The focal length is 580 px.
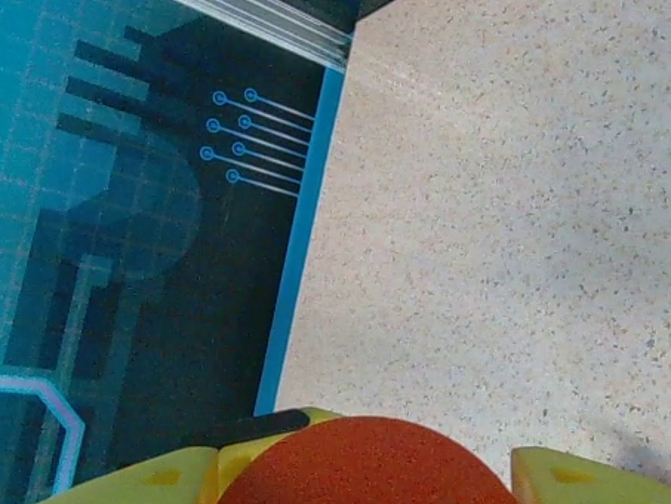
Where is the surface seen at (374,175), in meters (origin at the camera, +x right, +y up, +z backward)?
(0.042, 0.083, -0.633)

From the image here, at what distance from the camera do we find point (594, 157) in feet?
1.277

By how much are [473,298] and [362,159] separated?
261mm

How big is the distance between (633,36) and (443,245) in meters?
0.214

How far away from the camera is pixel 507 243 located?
441mm

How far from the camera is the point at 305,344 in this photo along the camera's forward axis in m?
0.676

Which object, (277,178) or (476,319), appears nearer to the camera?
(476,319)

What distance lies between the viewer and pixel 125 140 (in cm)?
69.5

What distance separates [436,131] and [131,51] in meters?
0.386

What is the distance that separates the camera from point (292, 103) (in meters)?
0.803

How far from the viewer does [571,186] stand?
1.316ft

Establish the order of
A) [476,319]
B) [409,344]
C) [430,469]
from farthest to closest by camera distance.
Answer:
[409,344] → [476,319] → [430,469]

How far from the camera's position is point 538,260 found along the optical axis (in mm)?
411

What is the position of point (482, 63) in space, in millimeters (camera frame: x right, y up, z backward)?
(132, 169, -517)

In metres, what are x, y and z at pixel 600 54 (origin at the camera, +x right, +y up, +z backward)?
(0.189, 0.141, -0.405)

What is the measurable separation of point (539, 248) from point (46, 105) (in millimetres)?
548

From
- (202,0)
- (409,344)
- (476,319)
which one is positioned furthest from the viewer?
(202,0)

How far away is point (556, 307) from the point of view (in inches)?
15.31

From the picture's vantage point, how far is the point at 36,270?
2.131 ft

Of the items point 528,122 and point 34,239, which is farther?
point 34,239

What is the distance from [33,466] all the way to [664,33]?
2.374ft

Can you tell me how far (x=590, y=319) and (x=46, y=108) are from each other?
1.961 ft

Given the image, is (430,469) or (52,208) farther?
(52,208)
